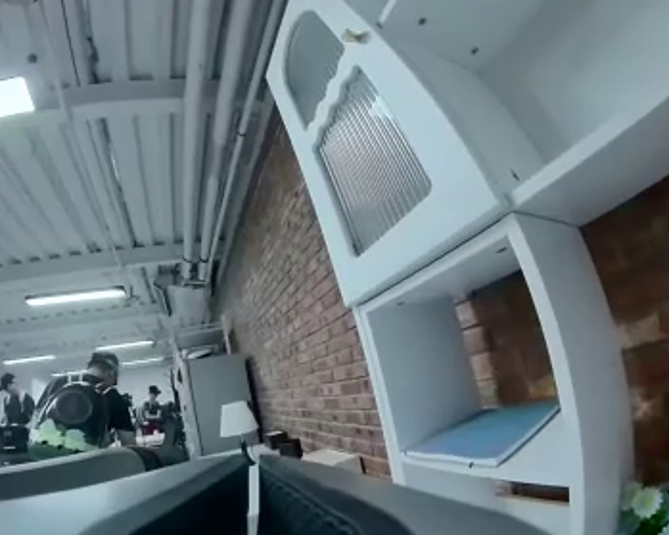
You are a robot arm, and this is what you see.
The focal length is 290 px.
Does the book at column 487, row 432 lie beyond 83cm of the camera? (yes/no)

no

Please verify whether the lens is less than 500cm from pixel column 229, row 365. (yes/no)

yes

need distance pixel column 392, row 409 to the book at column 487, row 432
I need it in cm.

15cm

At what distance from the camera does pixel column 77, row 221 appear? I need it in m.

1.95m

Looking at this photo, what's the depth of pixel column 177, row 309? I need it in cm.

309cm

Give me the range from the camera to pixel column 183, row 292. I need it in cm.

311cm

